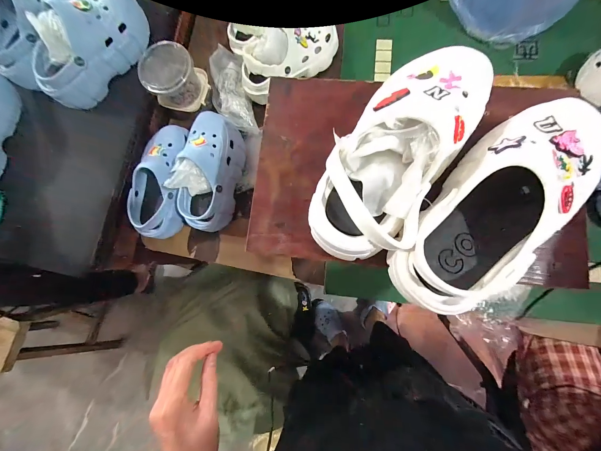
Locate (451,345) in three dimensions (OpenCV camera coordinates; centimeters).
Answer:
(68.7, 54.6, 116.9)

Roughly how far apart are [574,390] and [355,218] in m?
0.817

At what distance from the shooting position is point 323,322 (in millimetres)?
1137

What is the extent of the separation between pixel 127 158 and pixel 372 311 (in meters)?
1.040

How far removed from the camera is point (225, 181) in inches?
21.87

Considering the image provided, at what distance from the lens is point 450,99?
0.234m

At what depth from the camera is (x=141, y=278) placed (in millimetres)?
1276

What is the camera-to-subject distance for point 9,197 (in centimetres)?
54.1

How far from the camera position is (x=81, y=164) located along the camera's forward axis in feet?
1.963

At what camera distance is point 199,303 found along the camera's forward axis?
94.4 centimetres

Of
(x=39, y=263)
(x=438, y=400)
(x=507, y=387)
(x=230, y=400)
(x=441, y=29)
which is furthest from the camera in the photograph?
(x=230, y=400)

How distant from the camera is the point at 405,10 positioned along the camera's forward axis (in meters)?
0.631

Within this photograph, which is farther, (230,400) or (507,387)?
(230,400)

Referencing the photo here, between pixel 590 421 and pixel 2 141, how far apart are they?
1.439 m

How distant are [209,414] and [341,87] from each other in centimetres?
41.6

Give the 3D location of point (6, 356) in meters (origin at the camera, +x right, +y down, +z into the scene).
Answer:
(-0.929, 0.412, 0.813)

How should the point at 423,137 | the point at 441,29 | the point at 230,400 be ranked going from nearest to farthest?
the point at 423,137, the point at 441,29, the point at 230,400

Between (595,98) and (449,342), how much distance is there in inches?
40.53

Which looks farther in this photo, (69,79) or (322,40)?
(322,40)

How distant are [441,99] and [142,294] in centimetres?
146.0

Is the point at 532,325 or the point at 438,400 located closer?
the point at 438,400

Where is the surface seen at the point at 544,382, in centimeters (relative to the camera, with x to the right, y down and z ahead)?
(63.0, 40.4, 66.4)

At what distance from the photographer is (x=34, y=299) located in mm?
1036
